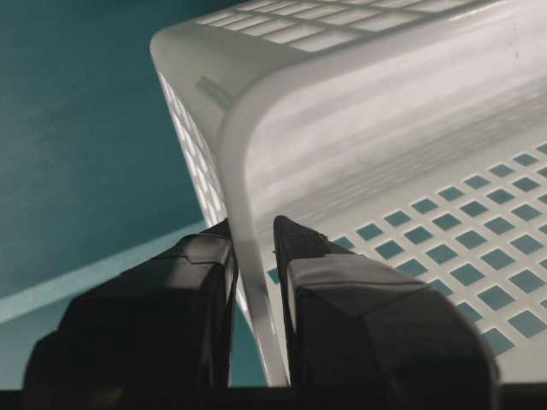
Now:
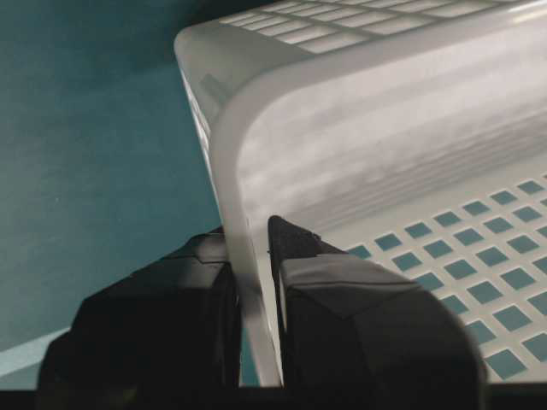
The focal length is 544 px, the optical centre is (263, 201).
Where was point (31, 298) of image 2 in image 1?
[44, 242]
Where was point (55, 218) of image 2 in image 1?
[66, 171]
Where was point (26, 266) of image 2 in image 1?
[40, 214]
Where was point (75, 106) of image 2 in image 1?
[82, 76]
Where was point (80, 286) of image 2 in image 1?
[86, 232]
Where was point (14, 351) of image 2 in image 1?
[30, 290]
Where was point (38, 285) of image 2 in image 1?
[51, 231]
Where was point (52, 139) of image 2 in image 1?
[63, 104]
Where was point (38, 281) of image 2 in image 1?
[50, 227]
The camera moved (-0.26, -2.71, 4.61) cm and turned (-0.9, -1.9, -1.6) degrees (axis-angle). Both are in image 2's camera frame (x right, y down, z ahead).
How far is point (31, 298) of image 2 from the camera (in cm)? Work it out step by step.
Same point in image 1: (44, 242)
Lens distortion: small
With the camera's turn undone = (44, 242) rotated by (0.9, 1.9, 1.6) degrees = (64, 227)
Parallax in y = 227 - 298 = -71 px
Pixels from centre = 227 - 201 = 26 px
Depth = (focal length * move down - pixels from centre * move ahead) / parallax = (544 * (-2.71) - 26 * 4.61) / (-71) = (-1474.24 - 119.86) / (-71) = -1594.1 / (-71) = 22.5 cm
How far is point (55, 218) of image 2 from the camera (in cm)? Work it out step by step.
Same point in image 1: (66, 171)
Lens distortion: small
With the camera's turn undone = (66, 171) rotated by (0.9, 1.9, 1.6) degrees = (87, 158)
Parallax in y = 158 - 218 = -60 px
Pixels from centre = 158 - 201 = -43 px
Depth = (focal length * move down - pixels from centre * move ahead) / parallax = (544 * (-2.71) - (-43) * 4.61) / (-60) = (-1474.24 - (-198.23)) / (-60) = -1276.01 / (-60) = 21.3 cm
